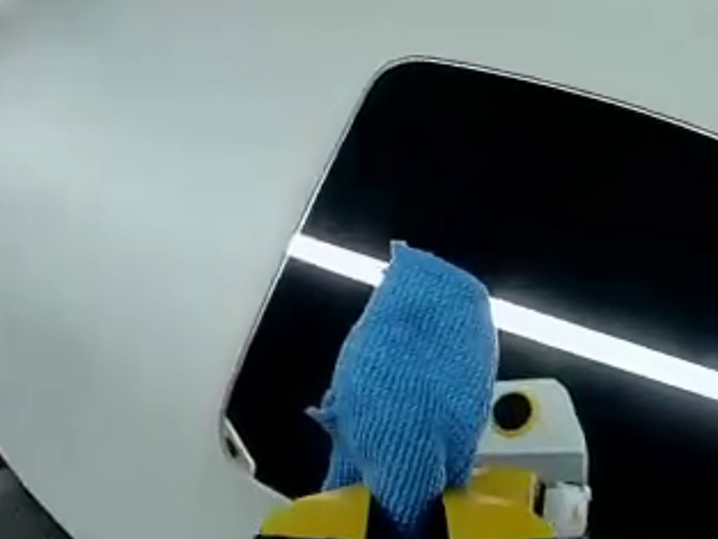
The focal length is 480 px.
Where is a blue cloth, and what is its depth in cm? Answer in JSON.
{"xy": [407, 404], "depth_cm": 10.6}
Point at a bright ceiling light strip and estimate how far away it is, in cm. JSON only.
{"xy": [519, 322], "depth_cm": 13.8}
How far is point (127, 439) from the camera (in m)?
0.17
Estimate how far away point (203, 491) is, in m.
0.15
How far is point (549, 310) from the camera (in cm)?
13.7
